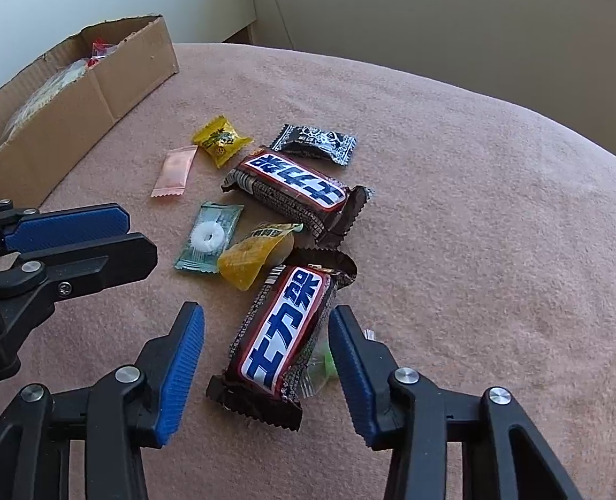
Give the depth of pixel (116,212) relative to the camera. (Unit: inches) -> 5.1 inches.
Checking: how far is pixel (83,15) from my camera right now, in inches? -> 11.5 inches.
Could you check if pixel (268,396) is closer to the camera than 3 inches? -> No.
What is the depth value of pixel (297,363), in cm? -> 11.6 centimetres.
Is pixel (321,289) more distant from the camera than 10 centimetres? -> Yes.
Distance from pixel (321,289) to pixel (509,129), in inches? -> 8.0 inches.
